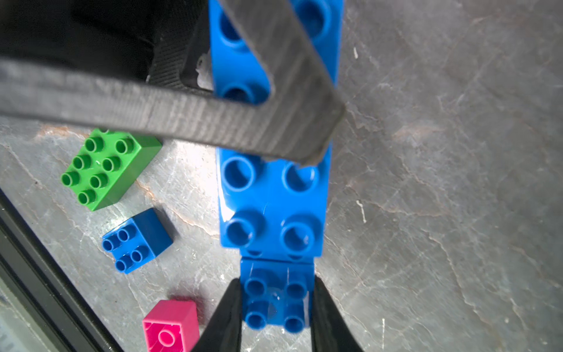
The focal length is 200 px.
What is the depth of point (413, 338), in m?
0.141
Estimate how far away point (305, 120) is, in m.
0.041
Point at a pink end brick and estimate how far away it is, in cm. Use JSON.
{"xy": [171, 326], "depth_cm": 14.5}
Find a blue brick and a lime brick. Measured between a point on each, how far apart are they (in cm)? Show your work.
Blue brick: at (135, 242), depth ≈ 14.0 cm
Lime brick: at (114, 155), depth ≈ 13.0 cm
Offset across the image ≈ 5.7 cm
Depth offset = 14.0 - 13.0 = 1.0 cm
Distance = √(offset across the image² + depth offset²) = √(5.7² + 1.0²) = 5.8 cm
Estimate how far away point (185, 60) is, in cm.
8.6
